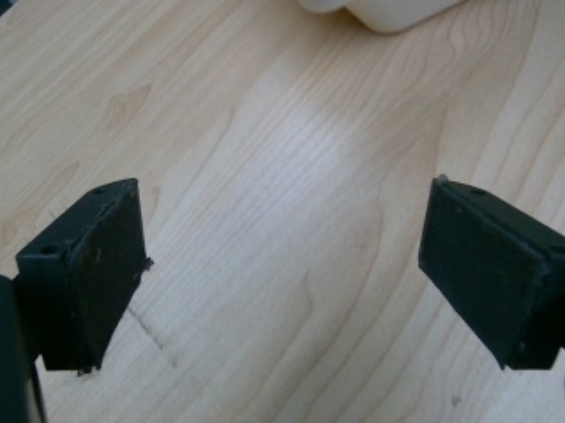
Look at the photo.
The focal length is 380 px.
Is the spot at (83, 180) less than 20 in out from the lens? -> Yes.
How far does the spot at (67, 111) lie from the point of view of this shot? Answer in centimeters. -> It's 24.7 cm away.
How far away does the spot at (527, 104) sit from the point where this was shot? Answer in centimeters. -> Depth: 19.3 cm.
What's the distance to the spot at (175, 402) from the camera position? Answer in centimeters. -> Its depth is about 16.7 cm.
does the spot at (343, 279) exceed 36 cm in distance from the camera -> No.
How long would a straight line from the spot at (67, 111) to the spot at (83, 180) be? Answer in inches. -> Around 2.3 in, point to point.
